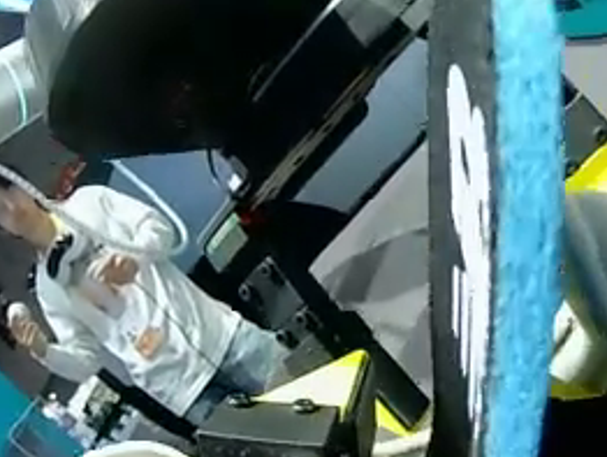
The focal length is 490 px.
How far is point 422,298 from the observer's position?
42.5 cm

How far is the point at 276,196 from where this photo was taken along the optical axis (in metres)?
0.18

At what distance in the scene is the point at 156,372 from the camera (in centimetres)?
134.9

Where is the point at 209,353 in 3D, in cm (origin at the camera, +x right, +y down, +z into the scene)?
(-27.6, 35.1, 135.1)

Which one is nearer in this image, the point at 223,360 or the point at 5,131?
the point at 5,131

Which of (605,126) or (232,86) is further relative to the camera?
(232,86)

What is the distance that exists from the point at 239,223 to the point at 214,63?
0.07 m

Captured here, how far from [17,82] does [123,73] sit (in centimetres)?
50.3

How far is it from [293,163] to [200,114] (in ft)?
0.12

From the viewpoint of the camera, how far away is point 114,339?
1.37m

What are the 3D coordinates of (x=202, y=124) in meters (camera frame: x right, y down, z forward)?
(-0.031, -0.030, 0.144)

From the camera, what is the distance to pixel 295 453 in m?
0.07

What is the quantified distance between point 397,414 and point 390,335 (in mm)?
281

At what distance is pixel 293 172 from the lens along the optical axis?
6.63 inches

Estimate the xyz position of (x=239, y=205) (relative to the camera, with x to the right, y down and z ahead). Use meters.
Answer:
(-0.023, -0.008, 0.172)

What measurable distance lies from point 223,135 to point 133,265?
1311 millimetres

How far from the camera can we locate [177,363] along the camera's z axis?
1.35m

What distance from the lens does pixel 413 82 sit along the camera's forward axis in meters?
2.43

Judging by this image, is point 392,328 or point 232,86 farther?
point 392,328

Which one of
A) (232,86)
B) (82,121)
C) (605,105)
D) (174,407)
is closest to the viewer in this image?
(82,121)

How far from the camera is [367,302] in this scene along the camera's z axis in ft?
1.79

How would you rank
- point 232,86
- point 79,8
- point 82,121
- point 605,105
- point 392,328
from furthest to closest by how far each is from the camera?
point 392,328
point 605,105
point 232,86
point 82,121
point 79,8

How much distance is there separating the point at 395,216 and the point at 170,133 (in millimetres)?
579
